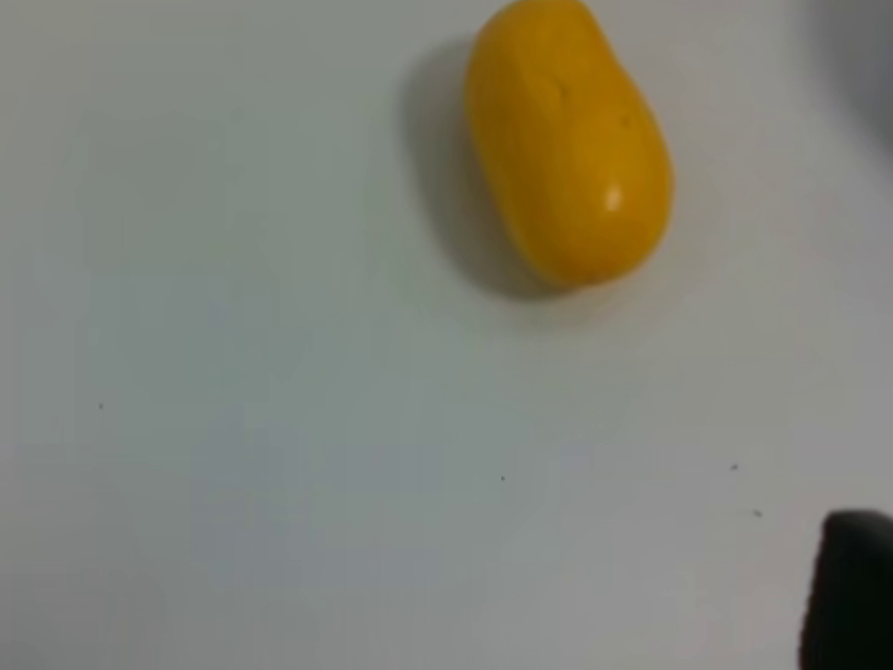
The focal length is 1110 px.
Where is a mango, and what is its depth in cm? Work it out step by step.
Position in the image: (571, 151)
Edges: (509, 6), (621, 272)
Apparent size = sqrt((621 - 509)^2 + (272 - 6)^2) = 289 px
Actual size: about 10.2 cm
Distance = focal length * actual size / apparent size = 1110 * 10.2 / 289 = 39.2 cm
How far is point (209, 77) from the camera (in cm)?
43.7
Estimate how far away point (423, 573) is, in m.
0.344
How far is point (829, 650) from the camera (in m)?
0.119
